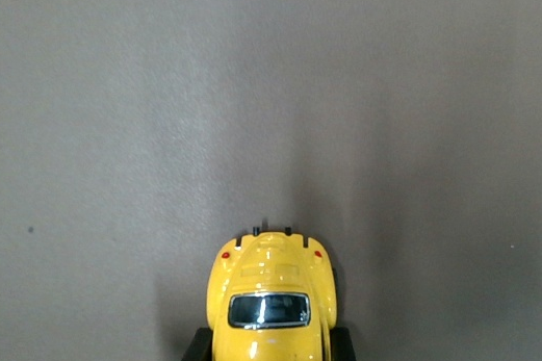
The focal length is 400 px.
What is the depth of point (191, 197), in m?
0.15
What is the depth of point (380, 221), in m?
0.16
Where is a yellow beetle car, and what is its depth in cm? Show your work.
Position in the image: (272, 288)
Opposite edges: (213, 336), (329, 336)
Span in pixels = 329 - 213 = 116 px
True span: about 3.7 cm
Depth = focal length * true span / span in pixels = 400 * 3.7 / 116 = 12.8 cm
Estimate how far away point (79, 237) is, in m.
0.15
